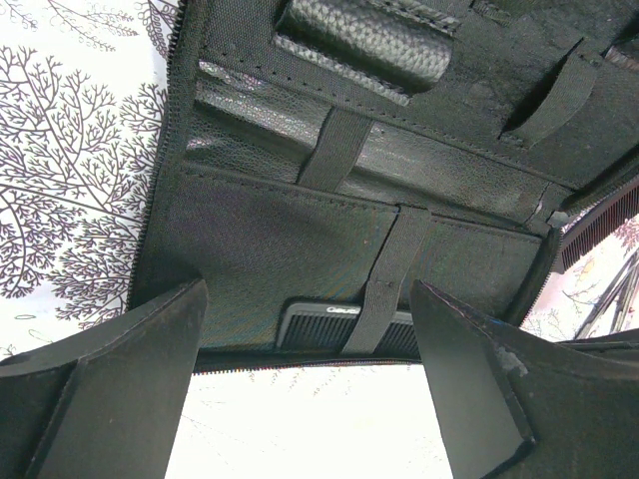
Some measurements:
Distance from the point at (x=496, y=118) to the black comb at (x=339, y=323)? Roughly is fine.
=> Around 11 cm, point to point.
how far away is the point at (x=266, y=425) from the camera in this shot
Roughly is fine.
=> Depth: 22 cm.
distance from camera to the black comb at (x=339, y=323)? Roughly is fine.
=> I'd estimate 19 cm.
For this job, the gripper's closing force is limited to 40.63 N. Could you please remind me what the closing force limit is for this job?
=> It is 40.63 N.
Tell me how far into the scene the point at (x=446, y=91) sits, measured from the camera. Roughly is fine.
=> Estimated at 14 cm.
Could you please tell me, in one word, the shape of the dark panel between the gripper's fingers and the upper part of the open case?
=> Rectangular
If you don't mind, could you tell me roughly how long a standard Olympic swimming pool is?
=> About 50 metres.
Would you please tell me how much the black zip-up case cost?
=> I'm sorry, but the photo doesn't show what the case cost.
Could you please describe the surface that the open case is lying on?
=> It is lying on a white surface with a dark, branching plant-like pattern.
